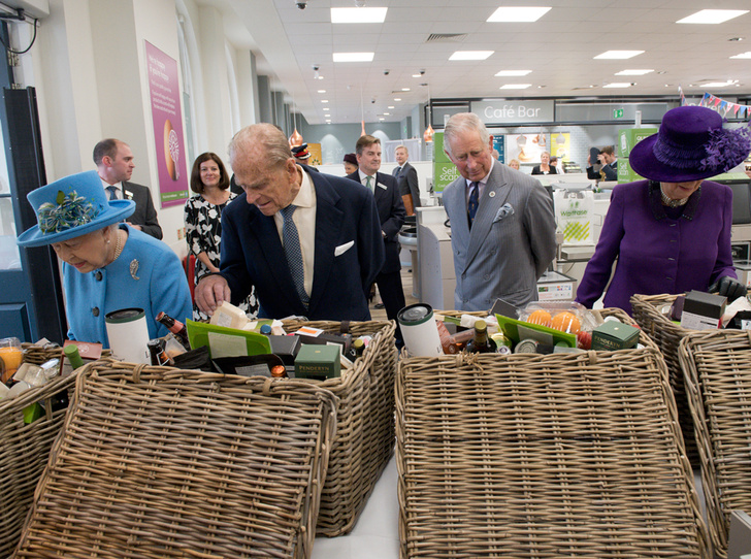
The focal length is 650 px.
Operator: Does the purple feathered hat seen at 690,146 lie beyond 1 meter of the camera? (yes/no)
Robot: yes
Operator: Does the packaged box of food seen at 318,362 lie beyond 0.9 meters of the camera? (yes/no)
Robot: yes
Operator: Does the blue hat with flower decoration seen at 71,209 lie beyond 1 meter of the camera? (yes/no)
Robot: yes
Operator: Does the wicker basket seen at 357,426 lie beyond 0.6 meters of the camera? (yes/no)
Robot: yes
Operator: Does the woman in purple coat seen at 671,216 lie beyond 2.8 meters of the camera? (yes/no)
Robot: no
Operator: Does the point at 111,409 lie beyond 2 meters of the camera? (yes/no)
Robot: no
Operator: how far away is the packaged box of food seen at 318,362 from the wicker basket seen at 357,426
Report lengths in m.
Robot: 0.16 meters
Operator: What distance separates the point at 346,305 from the camera? Report lengths in m.
Robot: 2.25 meters
